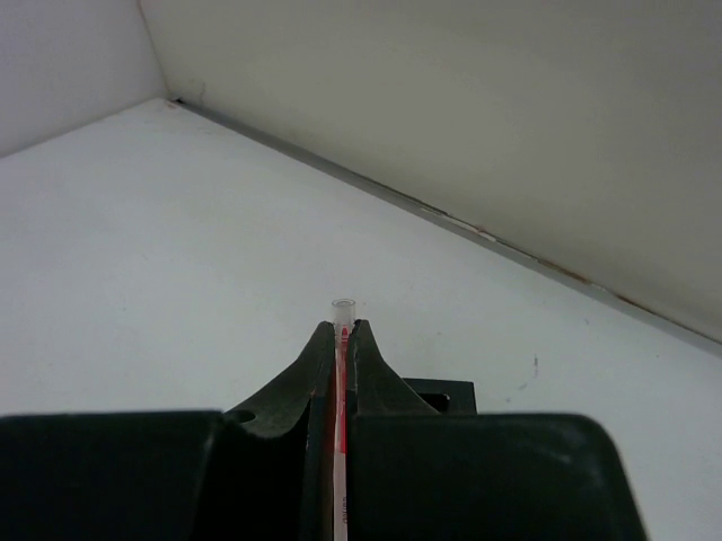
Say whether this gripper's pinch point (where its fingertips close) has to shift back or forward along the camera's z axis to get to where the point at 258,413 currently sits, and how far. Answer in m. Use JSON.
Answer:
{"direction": "back", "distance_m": 0.074}

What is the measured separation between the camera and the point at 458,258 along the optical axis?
20.93 inches

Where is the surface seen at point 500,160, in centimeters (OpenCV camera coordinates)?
(15.7, -12.9, 50.8)

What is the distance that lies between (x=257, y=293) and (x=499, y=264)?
0.920ft

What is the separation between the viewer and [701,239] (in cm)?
41.9

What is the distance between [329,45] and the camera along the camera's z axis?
1.864ft

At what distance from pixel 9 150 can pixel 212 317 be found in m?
0.55

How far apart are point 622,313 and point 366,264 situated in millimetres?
283

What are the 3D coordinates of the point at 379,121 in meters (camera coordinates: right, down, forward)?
(0.022, -0.202, 0.588)

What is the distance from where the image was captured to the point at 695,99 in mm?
362

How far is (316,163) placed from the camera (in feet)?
2.25

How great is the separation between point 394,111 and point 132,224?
372 mm

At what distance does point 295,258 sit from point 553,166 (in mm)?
306

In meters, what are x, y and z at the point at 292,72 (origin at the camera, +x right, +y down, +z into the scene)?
(-0.101, -0.289, 0.638)

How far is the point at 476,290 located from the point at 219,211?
35.3 centimetres

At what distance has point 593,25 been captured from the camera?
0.38 meters

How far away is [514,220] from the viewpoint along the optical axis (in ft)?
1.78

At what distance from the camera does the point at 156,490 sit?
30 mm

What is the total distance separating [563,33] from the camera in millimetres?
395

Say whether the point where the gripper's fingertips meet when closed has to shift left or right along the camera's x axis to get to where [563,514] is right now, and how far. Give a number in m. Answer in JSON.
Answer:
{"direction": "right", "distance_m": 0.018}

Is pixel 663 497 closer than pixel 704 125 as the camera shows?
Yes

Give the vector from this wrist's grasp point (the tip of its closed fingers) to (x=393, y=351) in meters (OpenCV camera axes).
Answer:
(0.035, 0.057, 0.292)

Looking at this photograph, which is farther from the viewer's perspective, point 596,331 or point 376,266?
point 376,266

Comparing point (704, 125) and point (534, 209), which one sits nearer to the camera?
point (704, 125)

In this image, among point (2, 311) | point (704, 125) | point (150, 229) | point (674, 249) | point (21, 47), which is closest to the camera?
point (704, 125)

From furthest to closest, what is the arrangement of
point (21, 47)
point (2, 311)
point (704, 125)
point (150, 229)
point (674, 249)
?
point (21, 47) → point (150, 229) → point (2, 311) → point (674, 249) → point (704, 125)

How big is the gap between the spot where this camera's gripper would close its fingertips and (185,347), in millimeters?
348
